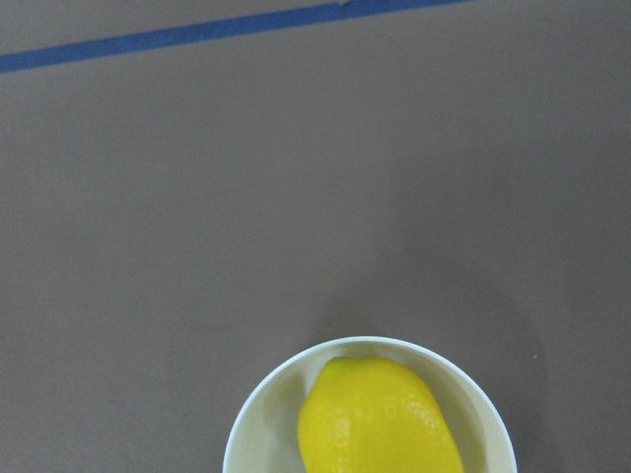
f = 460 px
Tell me how far into the scene the spot at pixel (177, 278) sits, measured from the camera. Reply in plain English.

From the viewpoint of this photo, the spot at pixel (177, 278) is 23.8 cm away.

depth of the spot at pixel (340, 139)
Reply in plain English.

The image puts the spot at pixel (340, 139) at a depth of 23.6 cm.

What depth would a depth sensor at the camera report for the spot at pixel (287, 62)? Reply in plain English.

The camera sees the spot at pixel (287, 62) at a depth of 23.9 cm.

How far from the spot at pixel (522, 291) is the spot at pixel (590, 355)? Reply in plain English.

The straight-line distance between the spot at pixel (590, 355) and the spot at pixel (522, 291) is 4.6 cm.

How far is the spot at pixel (98, 45) from me, looking through this camera? Reply in plain English.

The spot at pixel (98, 45) sits 24.4 cm from the camera.

